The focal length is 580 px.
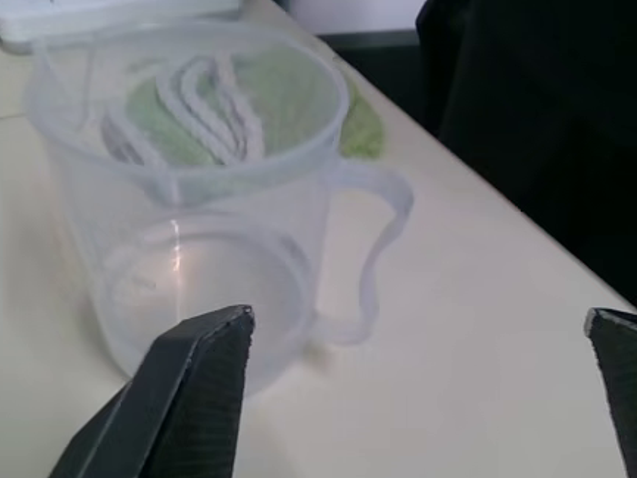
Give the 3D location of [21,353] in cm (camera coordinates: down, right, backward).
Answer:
(4.4, -11.3, -21.7)

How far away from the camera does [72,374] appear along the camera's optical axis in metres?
0.213

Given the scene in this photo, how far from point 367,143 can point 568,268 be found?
0.445ft

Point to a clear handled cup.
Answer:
[216, 211]

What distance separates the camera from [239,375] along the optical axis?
90 millimetres

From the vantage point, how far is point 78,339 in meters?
0.225

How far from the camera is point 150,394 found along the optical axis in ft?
0.217

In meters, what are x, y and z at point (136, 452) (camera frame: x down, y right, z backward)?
(0.022, -0.019, -0.058)

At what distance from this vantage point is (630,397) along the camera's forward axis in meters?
0.083

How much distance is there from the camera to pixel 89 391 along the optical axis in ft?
0.683

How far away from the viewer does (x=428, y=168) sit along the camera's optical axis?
352 millimetres

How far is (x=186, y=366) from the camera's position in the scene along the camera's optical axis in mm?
70
